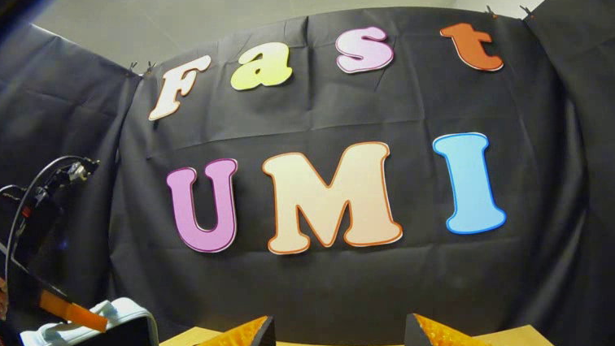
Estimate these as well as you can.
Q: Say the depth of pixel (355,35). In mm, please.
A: 854 mm
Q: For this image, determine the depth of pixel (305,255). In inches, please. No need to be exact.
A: 28 in
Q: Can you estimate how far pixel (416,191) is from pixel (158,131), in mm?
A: 1008 mm
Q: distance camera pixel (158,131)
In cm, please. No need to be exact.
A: 97 cm
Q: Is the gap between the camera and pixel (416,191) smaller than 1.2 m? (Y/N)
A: Y
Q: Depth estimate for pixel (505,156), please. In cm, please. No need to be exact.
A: 59 cm
